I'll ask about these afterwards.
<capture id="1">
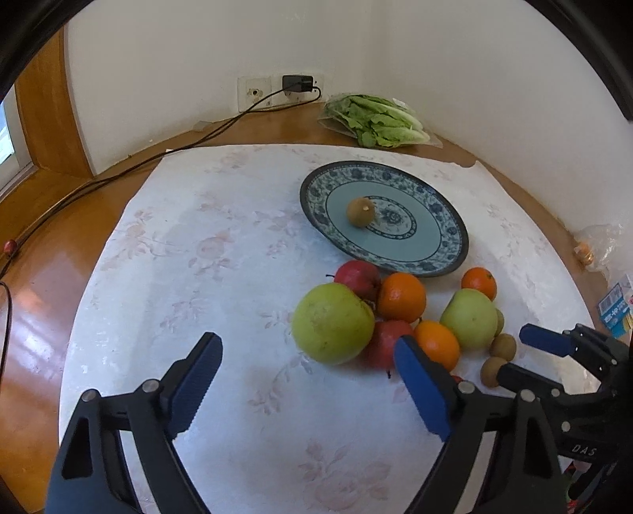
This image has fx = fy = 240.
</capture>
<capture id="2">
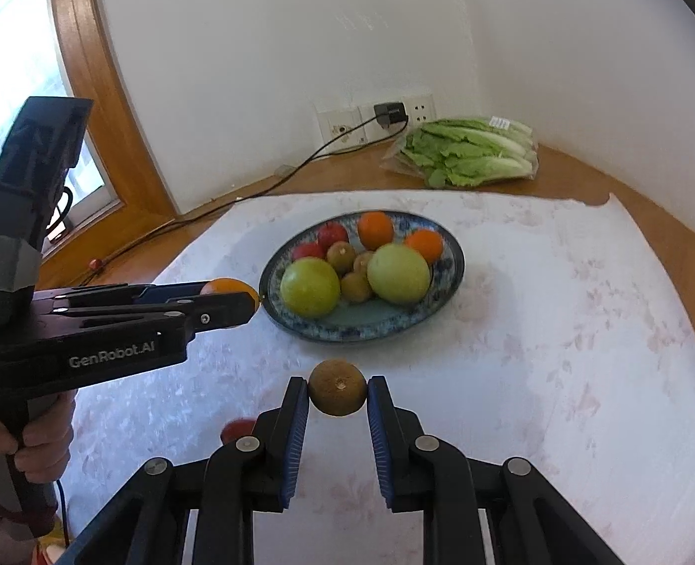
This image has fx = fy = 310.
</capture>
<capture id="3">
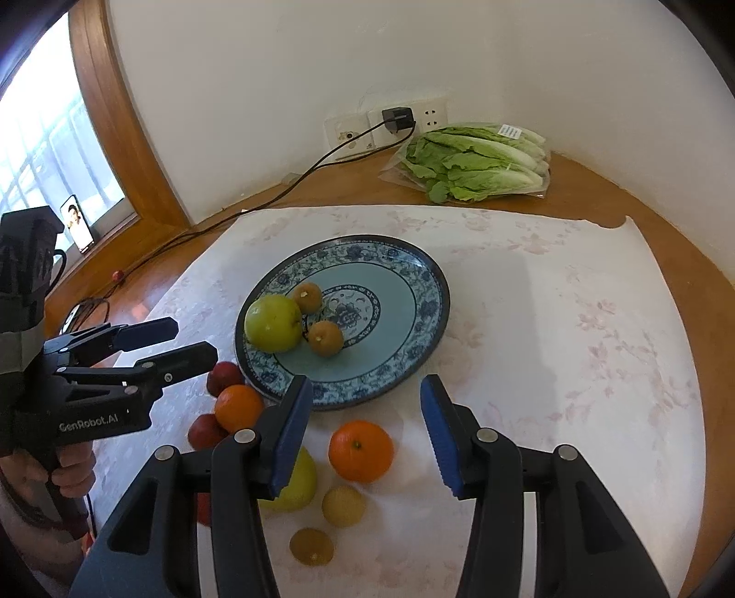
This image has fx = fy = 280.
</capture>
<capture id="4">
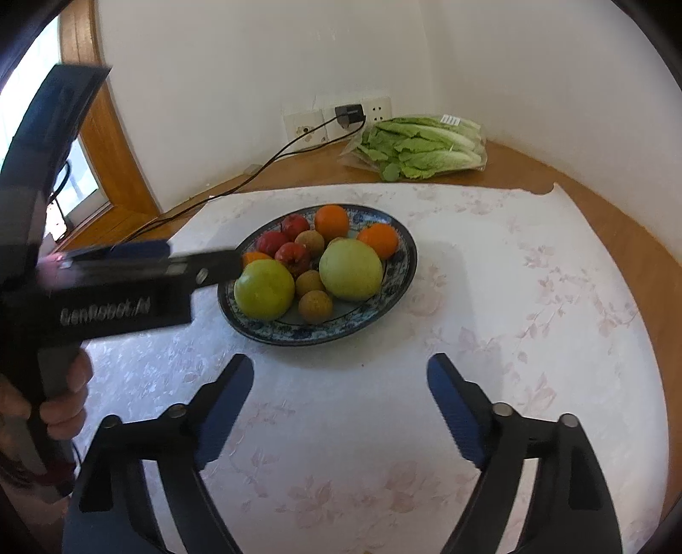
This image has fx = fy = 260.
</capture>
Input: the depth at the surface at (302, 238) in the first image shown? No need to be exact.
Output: 0.21m.
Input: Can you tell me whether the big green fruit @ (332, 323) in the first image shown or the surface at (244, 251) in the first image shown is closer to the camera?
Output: The big green fruit @ (332, 323) in the first image shown.
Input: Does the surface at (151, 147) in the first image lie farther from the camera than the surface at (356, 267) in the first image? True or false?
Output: True.
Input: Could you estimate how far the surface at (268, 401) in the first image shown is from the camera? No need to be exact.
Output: 0.12m.
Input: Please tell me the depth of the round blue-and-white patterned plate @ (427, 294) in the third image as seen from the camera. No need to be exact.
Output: 0.22m.
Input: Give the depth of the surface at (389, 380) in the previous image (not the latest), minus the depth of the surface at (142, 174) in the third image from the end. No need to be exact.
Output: -0.30m.
